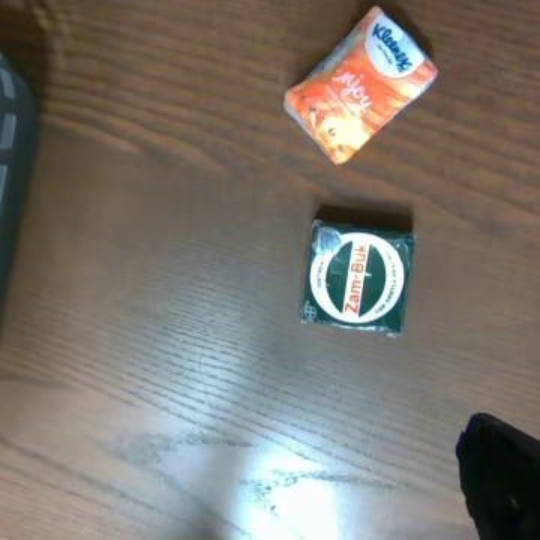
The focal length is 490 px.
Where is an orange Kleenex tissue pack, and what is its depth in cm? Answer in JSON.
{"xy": [374, 75], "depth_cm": 27.0}
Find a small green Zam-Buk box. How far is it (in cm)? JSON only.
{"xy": [360, 260], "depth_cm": 29.4}
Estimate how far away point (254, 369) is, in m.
0.341
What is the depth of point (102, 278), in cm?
35.1
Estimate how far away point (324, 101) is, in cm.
27.6
